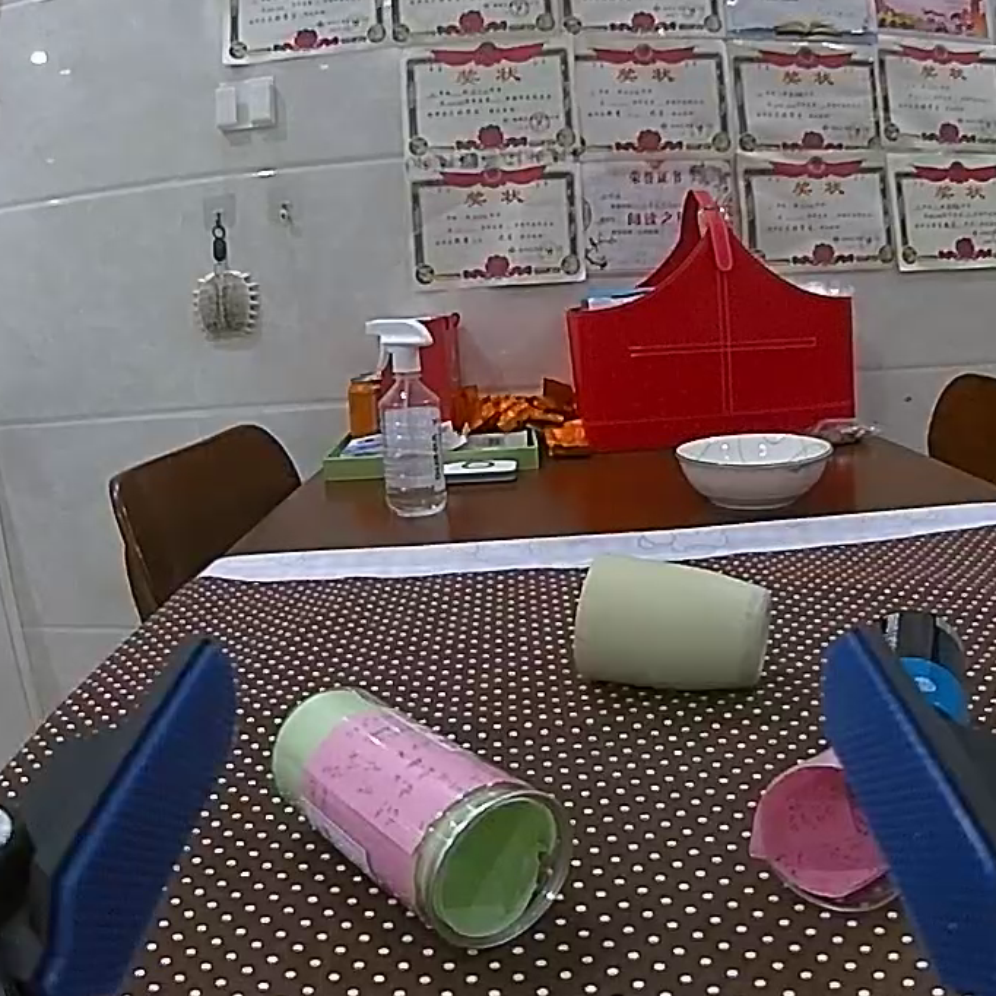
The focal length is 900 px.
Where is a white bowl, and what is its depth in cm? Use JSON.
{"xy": [754, 470], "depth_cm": 88.9}
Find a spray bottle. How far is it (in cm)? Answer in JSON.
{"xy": [409, 427], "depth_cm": 99.7}
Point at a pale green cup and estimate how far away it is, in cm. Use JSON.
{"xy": [668, 621], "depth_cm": 49.8}
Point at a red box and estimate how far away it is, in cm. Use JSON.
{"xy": [717, 341], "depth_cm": 127.1}
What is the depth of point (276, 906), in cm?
32.8
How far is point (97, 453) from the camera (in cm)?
148.2
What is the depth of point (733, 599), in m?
0.499
